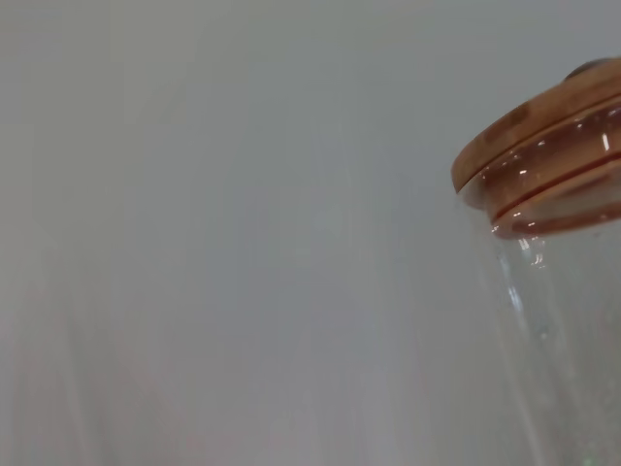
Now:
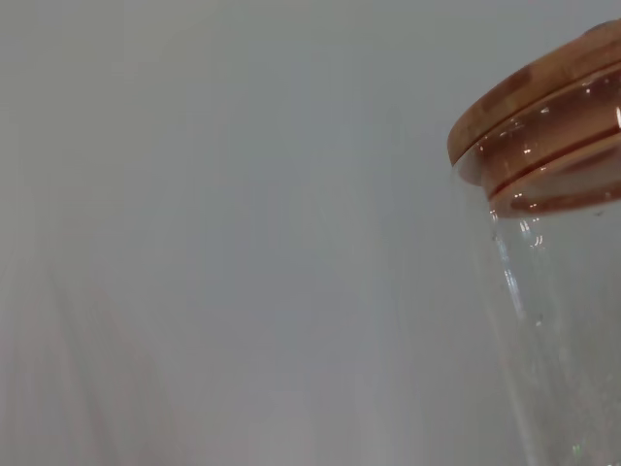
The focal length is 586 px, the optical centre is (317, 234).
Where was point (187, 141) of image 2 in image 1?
[200, 168]
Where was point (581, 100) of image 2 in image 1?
[573, 134]
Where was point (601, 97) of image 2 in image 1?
[592, 131]
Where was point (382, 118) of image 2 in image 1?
[387, 145]
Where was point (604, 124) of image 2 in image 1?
[595, 155]
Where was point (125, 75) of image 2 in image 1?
[140, 107]
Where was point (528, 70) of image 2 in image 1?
[527, 106]
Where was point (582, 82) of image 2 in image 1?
[575, 117]
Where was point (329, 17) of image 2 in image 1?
[334, 51]
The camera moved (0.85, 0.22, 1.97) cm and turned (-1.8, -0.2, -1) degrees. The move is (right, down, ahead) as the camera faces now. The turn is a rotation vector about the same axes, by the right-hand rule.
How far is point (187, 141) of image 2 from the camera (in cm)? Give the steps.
Match in image 1: (200, 168)
Lens distortion: small
Without the rotation = (200, 168) rotated by (1.8, 0.2, 1) degrees = (203, 147)
Shift in x = 203 - 187 = 16 px
Pixels from centre = 203 - 317 = -114 px
Depth = (focal length × move right - pixels from centre × move ahead) / shift = (586 × 0.85 - (-114) × 1.97) / 16 = (498.1 - (-224.58)) / 16 = 722.68 / 16 = 45.2 cm
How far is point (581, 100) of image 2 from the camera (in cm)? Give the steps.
Match in image 1: (573, 134)
Lens distortion: small
Without the rotation = (573, 134) rotated by (1.8, 0.2, 1) degrees = (579, 119)
Shift in y = 119 - 100 = 19 px
Pixels from centre = 119 - 234 = -115 px
Depth = (focal length × move down - pixels from centre × move ahead) / shift = (586 × 0.22 - (-115) × 1.97) / 19 = (128.92 - (-226.55)) / 19 = 355.47 / 19 = 18.7 cm
